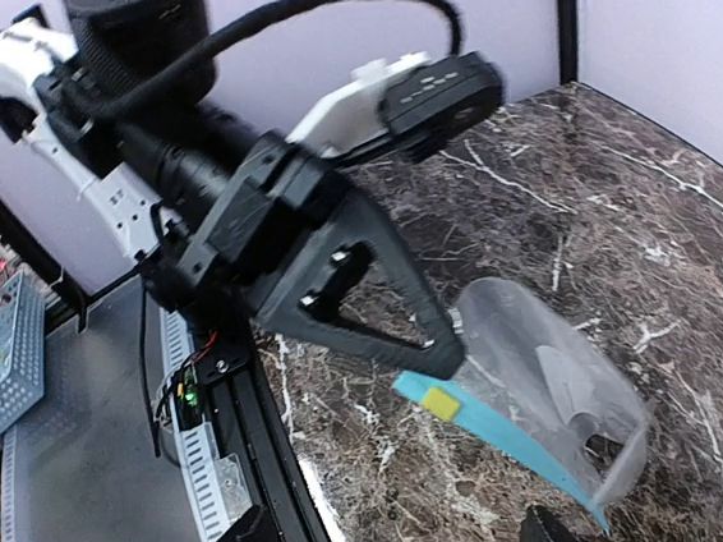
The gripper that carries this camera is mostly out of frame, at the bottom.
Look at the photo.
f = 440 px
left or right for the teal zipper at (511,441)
Measured against the claw, the teal zipper at (511,441) lies right.
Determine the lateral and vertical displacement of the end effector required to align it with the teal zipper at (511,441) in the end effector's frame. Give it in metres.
To line the gripper up with the teal zipper at (511,441) in its own frame, it should move 0.049 metres right and 0.043 metres down.
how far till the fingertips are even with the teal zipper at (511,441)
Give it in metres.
The axial distance from the jaws to the teal zipper at (511,441) is 0.076 metres.
